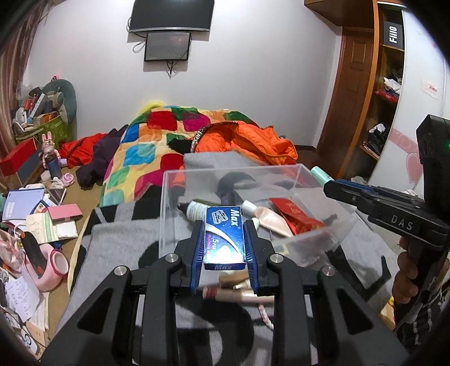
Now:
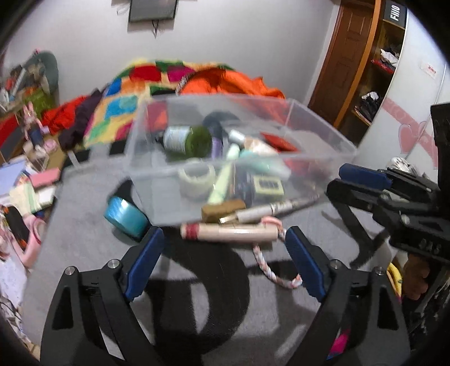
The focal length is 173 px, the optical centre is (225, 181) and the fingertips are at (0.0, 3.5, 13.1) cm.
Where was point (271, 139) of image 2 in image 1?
[280, 205]
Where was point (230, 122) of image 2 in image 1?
[243, 182]
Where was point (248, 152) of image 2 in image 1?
[259, 222]
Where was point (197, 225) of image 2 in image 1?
[215, 289]
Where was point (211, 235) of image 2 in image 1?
[226, 297]
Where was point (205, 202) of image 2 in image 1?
[221, 272]
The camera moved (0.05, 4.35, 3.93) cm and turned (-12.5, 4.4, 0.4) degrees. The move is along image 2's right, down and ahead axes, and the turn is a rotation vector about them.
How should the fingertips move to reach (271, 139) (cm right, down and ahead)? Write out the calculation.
In image 1: (280, 205)
Lens distortion: too large to triangulate
Depth by eye ≈ 27.1 cm
Right of the camera ≈ 7.7 cm
Down from the camera ≈ -7.0 cm
Offset = (right, down, depth) - fingertips = (7.7, -7.0, 27.1) - (0.0, 3.5, 13.1) = (7.7, -10.5, 14.0) cm
Between the fingers? no
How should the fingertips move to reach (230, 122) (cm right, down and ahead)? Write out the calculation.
In image 1: (243, 182)
Lens distortion: too large to triangulate
Depth by eye ≈ 26.8 cm
Right of the camera ≈ 0.8 cm
Down from the camera ≈ -9.6 cm
Offset = (right, down, depth) - fingertips = (0.8, -9.6, 26.8) - (0.0, 3.5, 13.1) = (0.8, -13.1, 13.7) cm
Between the fingers? no
